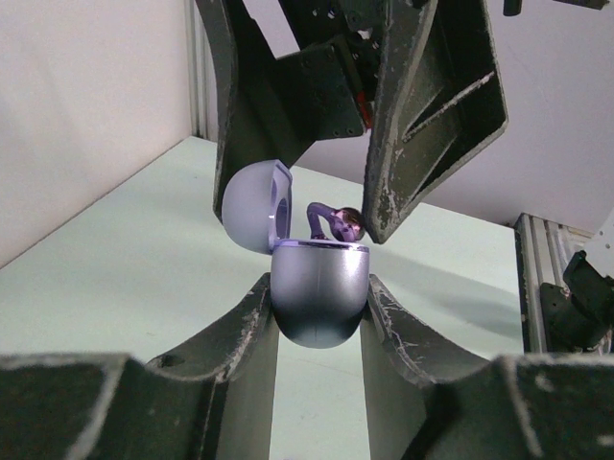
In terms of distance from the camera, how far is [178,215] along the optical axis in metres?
0.70

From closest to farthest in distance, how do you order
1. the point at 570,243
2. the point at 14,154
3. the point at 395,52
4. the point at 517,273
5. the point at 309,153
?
the point at 395,52 < the point at 14,154 < the point at 517,273 < the point at 570,243 < the point at 309,153

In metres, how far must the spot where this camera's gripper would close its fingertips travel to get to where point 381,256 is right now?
0.54

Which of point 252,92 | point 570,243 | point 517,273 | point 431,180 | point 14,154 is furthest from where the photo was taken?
point 570,243

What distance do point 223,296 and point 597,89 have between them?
27.16 inches

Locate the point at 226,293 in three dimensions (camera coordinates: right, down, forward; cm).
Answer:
(-11.0, 8.8, 58.0)

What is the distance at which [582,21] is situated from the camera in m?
0.62

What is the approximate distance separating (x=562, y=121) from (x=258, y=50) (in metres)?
0.70

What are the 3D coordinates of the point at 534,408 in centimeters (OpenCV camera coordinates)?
(1.8, 1.4, 3.1)

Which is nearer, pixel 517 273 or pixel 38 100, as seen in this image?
pixel 38 100

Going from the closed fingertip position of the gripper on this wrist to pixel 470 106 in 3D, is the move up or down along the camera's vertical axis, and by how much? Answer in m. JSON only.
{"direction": "up", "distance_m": 0.069}

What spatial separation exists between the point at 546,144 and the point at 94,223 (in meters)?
0.79

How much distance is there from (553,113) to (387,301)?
2.471ft

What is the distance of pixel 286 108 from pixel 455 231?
61.3 centimetres

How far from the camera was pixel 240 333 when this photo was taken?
0.09 meters

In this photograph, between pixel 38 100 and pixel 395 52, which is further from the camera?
pixel 38 100

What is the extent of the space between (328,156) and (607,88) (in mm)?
517

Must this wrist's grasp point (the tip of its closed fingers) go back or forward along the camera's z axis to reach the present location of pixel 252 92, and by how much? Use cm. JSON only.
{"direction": "forward", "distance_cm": 5.4}

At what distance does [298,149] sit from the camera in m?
0.23

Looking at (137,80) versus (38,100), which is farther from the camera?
(137,80)

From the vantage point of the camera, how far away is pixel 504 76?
69.7 centimetres

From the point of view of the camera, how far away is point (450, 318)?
1.927 ft

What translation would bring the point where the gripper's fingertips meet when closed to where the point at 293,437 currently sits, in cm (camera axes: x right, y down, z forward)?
(-0.8, 1.0, -9.1)

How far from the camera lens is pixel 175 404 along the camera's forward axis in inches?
1.26

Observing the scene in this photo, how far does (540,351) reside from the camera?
54.9 cm

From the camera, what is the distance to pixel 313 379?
89 mm

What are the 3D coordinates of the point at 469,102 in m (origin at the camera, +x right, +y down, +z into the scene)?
(0.066, -0.052, 0.163)
